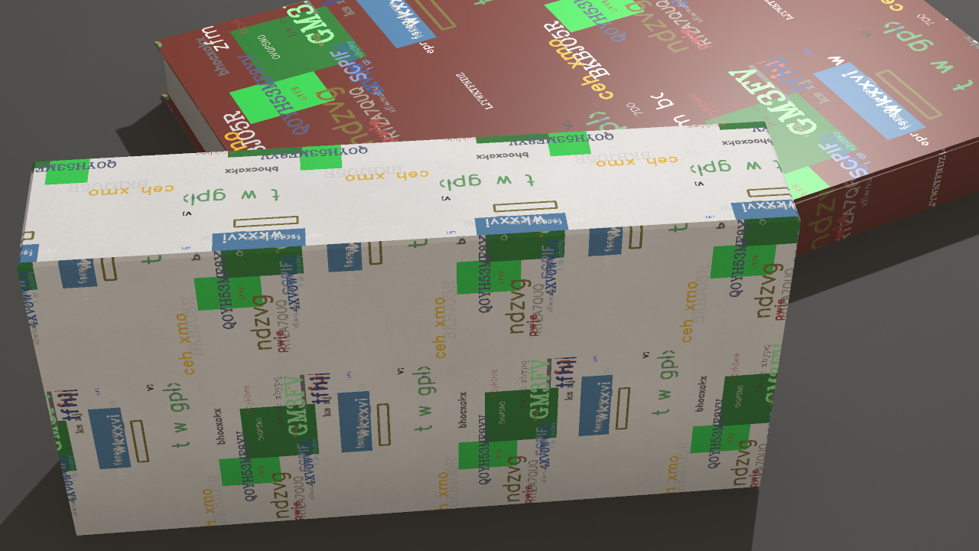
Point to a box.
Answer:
[408, 323]

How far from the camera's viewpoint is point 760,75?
0.568m

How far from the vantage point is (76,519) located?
0.446 metres

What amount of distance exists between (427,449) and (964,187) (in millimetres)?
210

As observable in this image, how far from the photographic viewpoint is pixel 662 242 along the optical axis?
40.5cm

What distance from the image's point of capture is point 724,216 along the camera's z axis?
15.94 inches

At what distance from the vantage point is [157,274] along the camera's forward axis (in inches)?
15.61

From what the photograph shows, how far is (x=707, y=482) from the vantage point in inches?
18.14

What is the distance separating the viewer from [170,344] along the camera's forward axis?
1.348ft

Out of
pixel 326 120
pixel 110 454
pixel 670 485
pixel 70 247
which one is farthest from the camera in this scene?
pixel 326 120

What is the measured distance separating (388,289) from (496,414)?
0.050m

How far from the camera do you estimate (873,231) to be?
0.544 m

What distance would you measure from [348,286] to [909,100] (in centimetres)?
23.1

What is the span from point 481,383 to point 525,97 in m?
0.153

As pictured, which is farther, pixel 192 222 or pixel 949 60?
pixel 949 60

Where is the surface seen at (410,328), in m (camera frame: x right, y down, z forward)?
(-0.018, 0.012, 0.415)

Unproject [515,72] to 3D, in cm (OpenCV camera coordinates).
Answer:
(0.8, -6.5, 56.8)

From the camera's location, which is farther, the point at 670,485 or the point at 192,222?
the point at 670,485
